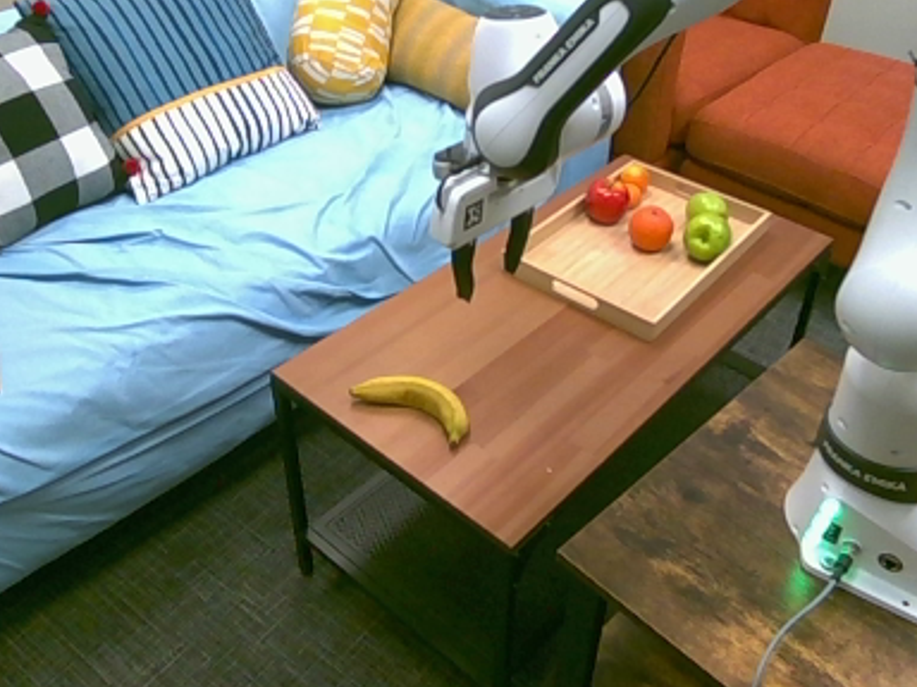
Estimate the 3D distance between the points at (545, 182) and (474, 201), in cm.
13.5
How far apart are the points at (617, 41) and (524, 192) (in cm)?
33.7
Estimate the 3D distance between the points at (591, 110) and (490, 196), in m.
0.186
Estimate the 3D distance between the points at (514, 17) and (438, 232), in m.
0.249
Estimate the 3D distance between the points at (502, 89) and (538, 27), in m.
0.118
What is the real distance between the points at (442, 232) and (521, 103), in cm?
22.1
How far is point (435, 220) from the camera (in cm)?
106.2
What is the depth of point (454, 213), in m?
1.042
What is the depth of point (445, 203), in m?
1.044
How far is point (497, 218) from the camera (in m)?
1.110
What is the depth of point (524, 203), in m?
1.142
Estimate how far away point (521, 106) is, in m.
0.889
